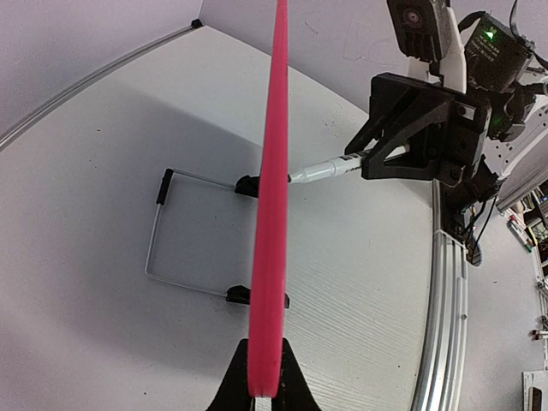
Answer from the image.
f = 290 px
Please report the distance between the lens and the point at <80, 350>. The camera sees the point at <80, 350> at a depth of 23.2 cm.
From the camera's viewpoint, is the point at <98, 291> closer in than the point at <310, 82>? Answer yes or no. Yes
How far is the point at <181, 72> beyond the point at <166, 248> as seen from the camera? Compared with the point at <166, 248>, the point at <181, 72> is farther from the lens by 19.6 cm.
How far away does the point at <314, 116> sit from the point where this was shot? The scene depth at the point at <314, 116> is 59.5 cm.
Give me the range from the camera to the point at <169, 63>. The point at <169, 63> has a depth from the camera of 53.4 cm.
Estimate the true distance between the point at <169, 63> and the point at <98, 291>. A straight line from the point at <169, 63> to the point at <98, 291> would be 46.3 cm long.
